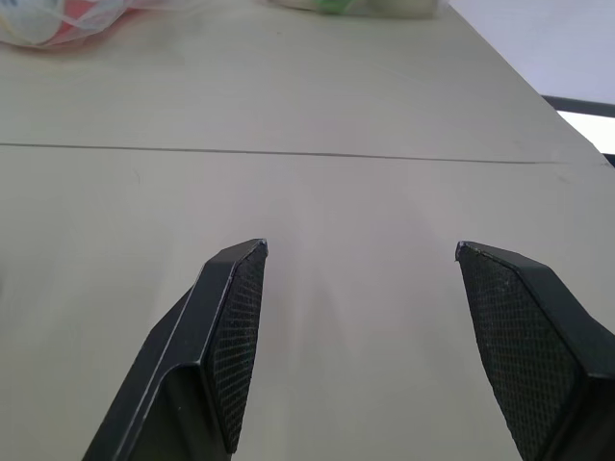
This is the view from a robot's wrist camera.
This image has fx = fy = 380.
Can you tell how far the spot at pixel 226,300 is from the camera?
0.07m
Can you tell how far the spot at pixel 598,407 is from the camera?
0.06m
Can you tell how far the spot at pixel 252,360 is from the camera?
0.08m
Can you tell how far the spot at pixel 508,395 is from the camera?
0.07m
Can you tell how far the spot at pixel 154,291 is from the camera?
0.15m
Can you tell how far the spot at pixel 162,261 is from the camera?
0.17m
